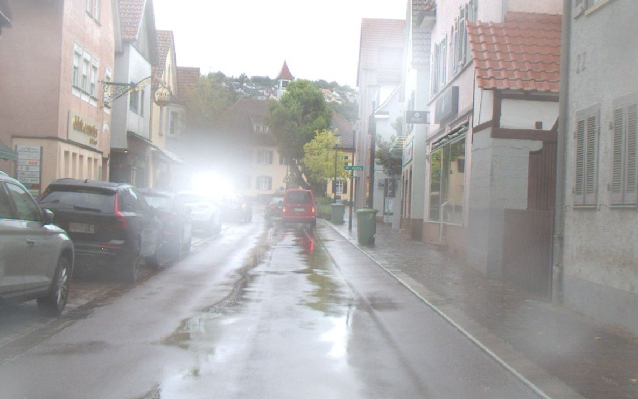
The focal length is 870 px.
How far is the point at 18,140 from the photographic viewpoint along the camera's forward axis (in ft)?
93.8

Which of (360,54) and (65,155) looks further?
(360,54)

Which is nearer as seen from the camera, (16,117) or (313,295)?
(313,295)

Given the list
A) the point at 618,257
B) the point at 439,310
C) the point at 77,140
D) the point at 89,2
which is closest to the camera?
the point at 618,257

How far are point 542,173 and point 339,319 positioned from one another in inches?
313

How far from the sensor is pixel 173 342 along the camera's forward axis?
9.01 metres

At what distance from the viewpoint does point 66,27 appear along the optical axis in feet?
95.2

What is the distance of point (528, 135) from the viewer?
1725cm

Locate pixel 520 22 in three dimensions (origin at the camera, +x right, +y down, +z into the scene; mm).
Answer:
(4521, -3784, 19461)

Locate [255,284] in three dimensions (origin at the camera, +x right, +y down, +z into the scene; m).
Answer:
(-1.11, 1.41, 15.21)

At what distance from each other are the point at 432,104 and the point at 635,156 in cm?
1965

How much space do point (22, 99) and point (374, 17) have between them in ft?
168

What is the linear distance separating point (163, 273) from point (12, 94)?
1454 cm

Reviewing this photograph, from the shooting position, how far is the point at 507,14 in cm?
1981

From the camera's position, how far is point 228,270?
17441 mm

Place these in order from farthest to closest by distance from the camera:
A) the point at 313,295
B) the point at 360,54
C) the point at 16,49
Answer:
the point at 360,54 → the point at 16,49 → the point at 313,295

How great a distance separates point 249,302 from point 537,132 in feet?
24.8

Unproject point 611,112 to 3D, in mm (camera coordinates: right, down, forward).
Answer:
(3631, -1025, 10767)

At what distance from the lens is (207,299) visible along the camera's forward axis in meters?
12.4

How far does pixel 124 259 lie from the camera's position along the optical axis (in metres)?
14.5

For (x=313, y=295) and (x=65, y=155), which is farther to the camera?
(x=65, y=155)

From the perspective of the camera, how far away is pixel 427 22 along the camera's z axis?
29.5 m

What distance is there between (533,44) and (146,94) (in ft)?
91.8
